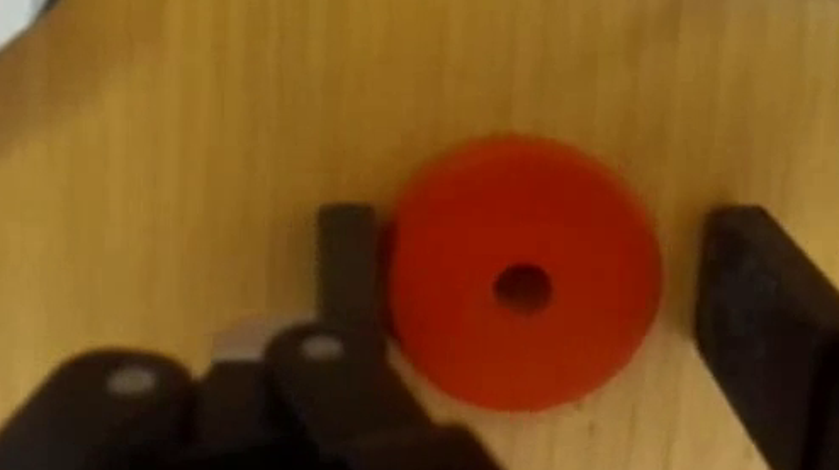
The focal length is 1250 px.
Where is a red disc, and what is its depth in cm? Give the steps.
Location: (525, 214)
Endpoints: (524, 134), (524, 411)
Size in the image = 411 - 134 = 277 px
Actual size ~ 3.7 cm
Distance from the camera = focal length * actual size / size in the image = 1250 * 3.7 / 277 = 16.7 cm
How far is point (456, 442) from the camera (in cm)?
10.1
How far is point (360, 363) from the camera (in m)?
0.122
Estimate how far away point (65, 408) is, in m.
0.113
